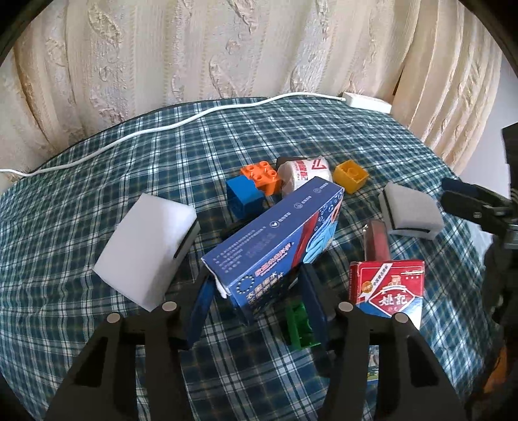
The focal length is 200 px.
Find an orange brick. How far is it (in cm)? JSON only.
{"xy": [262, 175], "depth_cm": 19.2}
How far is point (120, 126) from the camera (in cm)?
28.7
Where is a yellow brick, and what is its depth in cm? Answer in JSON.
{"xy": [351, 176], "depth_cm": 20.2}
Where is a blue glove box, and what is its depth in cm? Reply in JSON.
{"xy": [275, 233], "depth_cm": 9.9}
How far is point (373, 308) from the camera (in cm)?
9.8
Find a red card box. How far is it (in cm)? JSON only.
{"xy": [388, 288], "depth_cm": 10.1}
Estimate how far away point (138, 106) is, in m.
0.290
